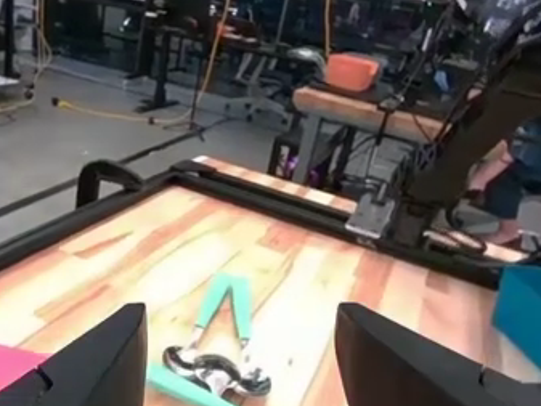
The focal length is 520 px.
the spot at (268, 217) depth estimate - 0.80 metres
the spot at (114, 103) depth estimate - 4.77 metres
the spot at (249, 79) depth estimate - 5.28 metres
the spot at (166, 209) depth estimate - 0.74 metres
the spot at (201, 92) depth estimate - 5.16 metres
the spot at (42, 158) depth estimate - 3.08 metres
straight-line distance the spot at (42, 158) to the spot at (249, 79) - 2.67 metres
the spot at (500, 109) camera depth - 0.54 metres
